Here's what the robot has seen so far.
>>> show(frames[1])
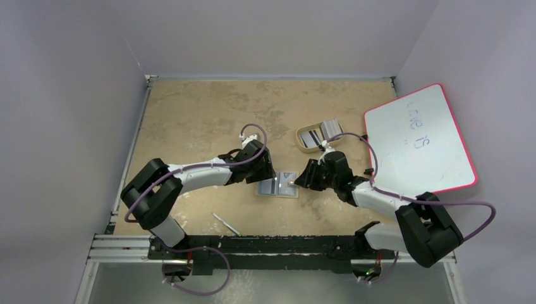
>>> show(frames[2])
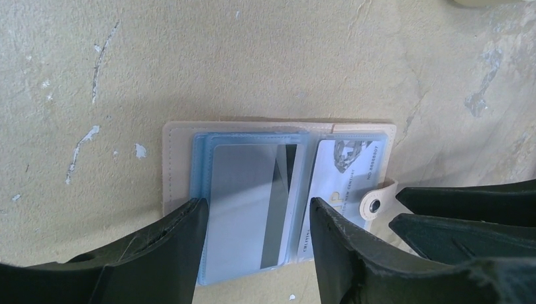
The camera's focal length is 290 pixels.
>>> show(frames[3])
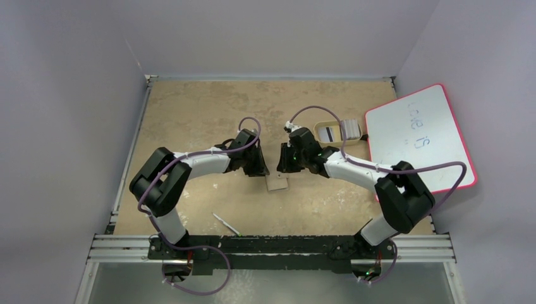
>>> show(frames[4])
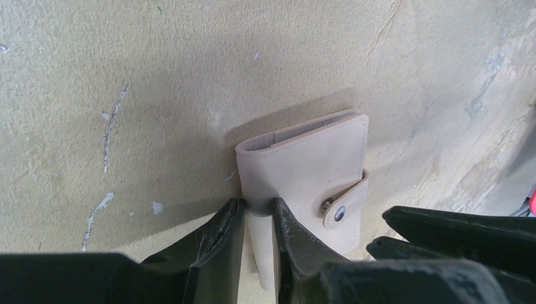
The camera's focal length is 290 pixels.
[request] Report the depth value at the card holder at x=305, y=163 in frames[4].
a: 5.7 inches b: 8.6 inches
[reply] a
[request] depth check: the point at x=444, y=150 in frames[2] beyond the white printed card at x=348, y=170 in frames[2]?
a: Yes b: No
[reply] a
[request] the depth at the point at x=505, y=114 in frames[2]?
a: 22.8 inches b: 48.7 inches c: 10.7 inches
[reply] c
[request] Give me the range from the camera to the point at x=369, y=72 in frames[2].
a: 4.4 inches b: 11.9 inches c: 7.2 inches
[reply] c
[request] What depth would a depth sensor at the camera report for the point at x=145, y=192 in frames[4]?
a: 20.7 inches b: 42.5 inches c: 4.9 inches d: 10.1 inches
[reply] c
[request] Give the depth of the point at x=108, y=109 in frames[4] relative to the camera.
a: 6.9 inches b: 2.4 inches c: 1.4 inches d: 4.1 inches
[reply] d
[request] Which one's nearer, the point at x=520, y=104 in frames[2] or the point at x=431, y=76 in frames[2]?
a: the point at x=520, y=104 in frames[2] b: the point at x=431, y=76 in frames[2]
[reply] b
